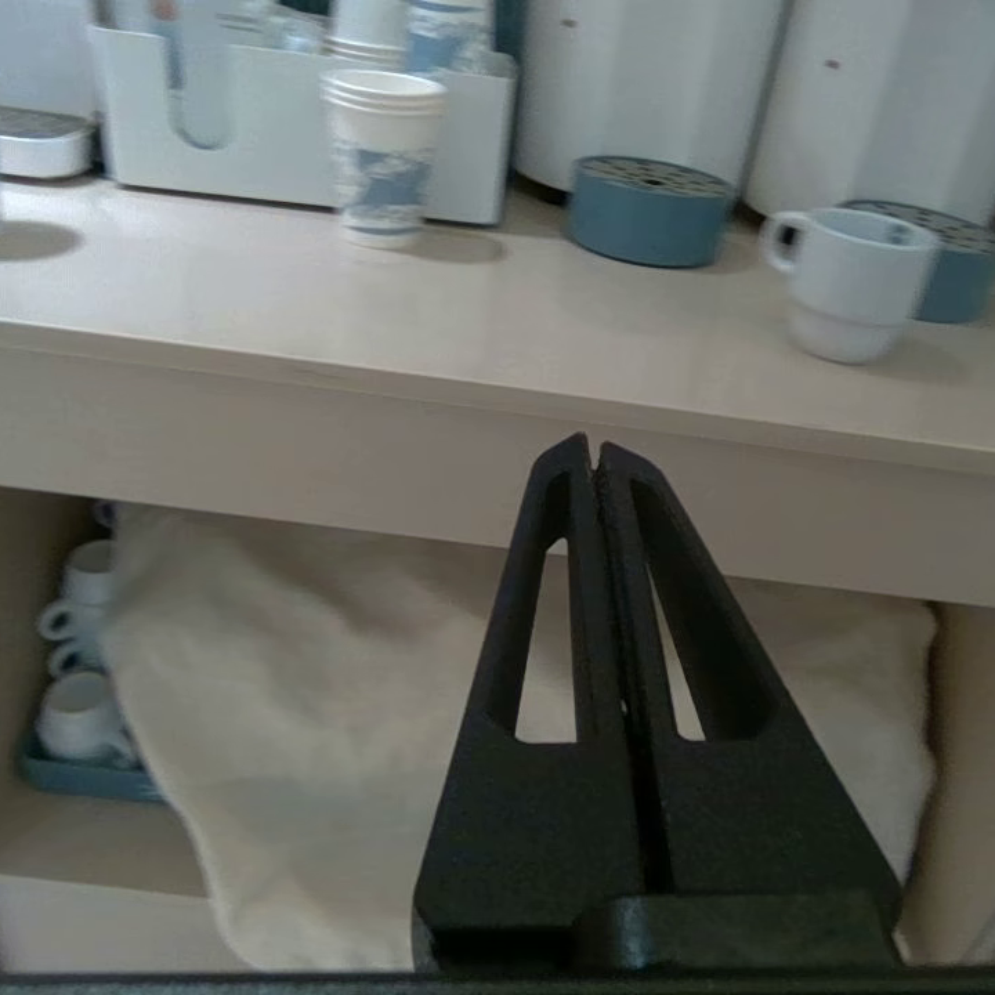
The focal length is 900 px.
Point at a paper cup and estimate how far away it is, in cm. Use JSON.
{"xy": [383, 105], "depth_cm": 54.9}
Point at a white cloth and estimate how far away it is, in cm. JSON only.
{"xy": [297, 630], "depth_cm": 73.9}
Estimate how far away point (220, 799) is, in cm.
72.4
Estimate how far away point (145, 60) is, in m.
0.60
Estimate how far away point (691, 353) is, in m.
0.52
